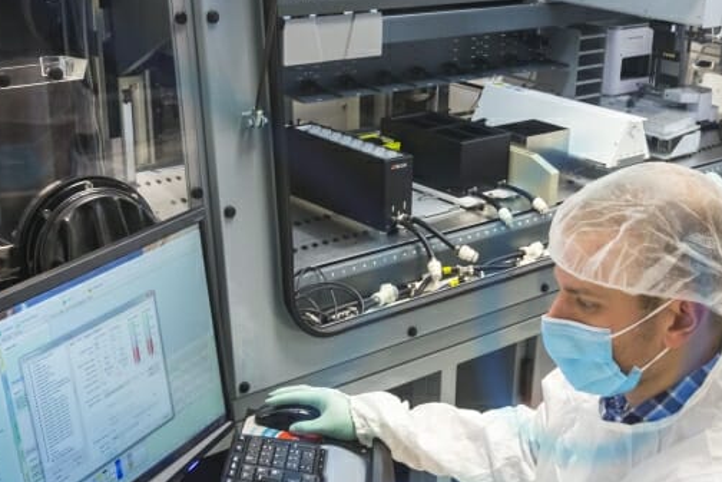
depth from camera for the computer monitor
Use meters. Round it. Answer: 1.5 metres
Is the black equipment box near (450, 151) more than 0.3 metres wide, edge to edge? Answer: no
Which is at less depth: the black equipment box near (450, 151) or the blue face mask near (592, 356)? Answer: the blue face mask
